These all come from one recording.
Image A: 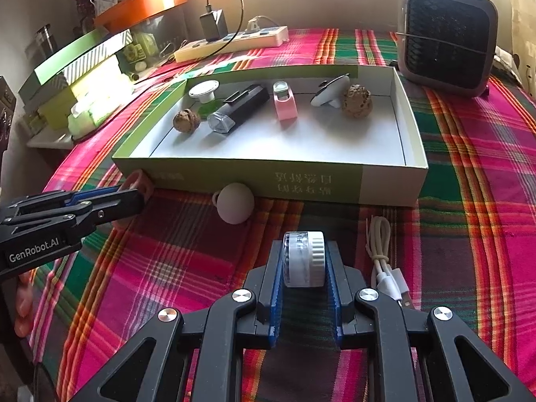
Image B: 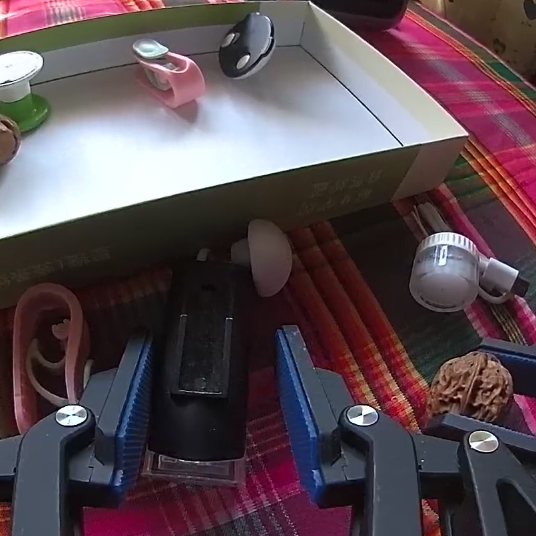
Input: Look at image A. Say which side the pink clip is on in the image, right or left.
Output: left
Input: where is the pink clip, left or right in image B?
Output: left
